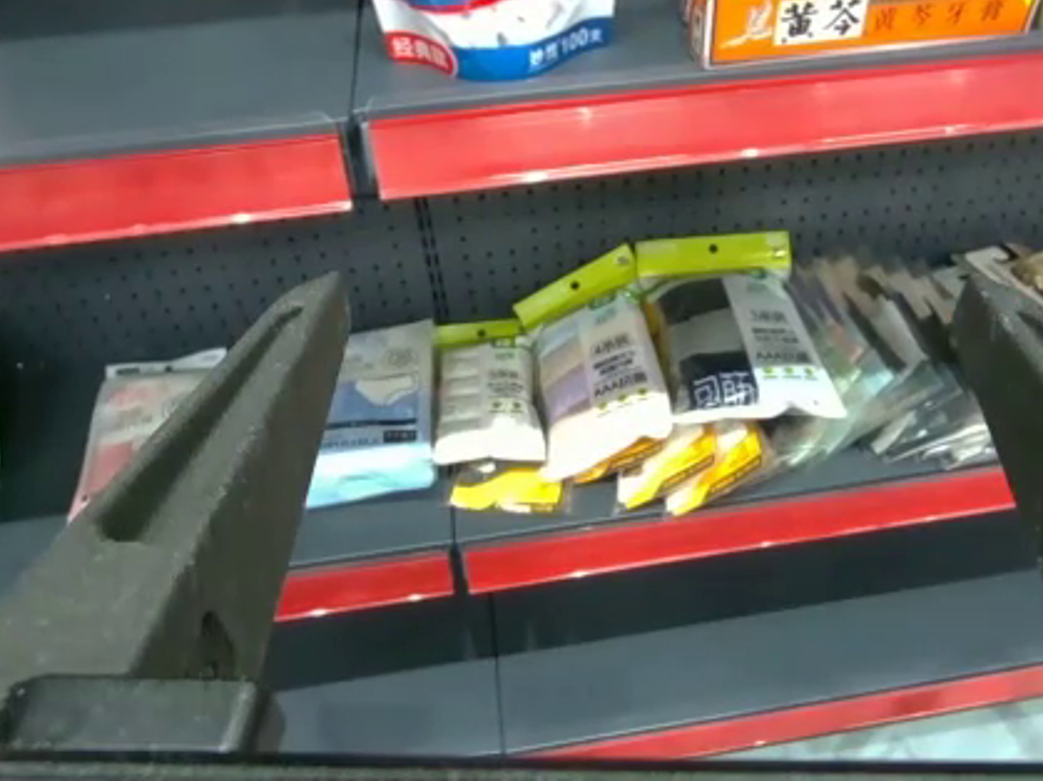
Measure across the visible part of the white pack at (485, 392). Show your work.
Actual size ≈ 8.8 cm
Endpoints: (439, 393), (534, 391)
Size in the image = √((534 - 439)² + (393 - 391)²) = 95 px
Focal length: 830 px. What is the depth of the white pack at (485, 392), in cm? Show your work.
Distance from the camera = focal length × actual size / size in the image = 830 × 8.8 / 95 = 76.9 cm
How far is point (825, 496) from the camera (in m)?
0.70
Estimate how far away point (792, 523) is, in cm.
71.4
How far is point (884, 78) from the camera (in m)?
0.44
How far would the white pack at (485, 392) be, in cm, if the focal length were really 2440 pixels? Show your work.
Distance from the camera = focal length × actual size / size in the image = 2440 × 8.8 / 95 = 226.0 cm
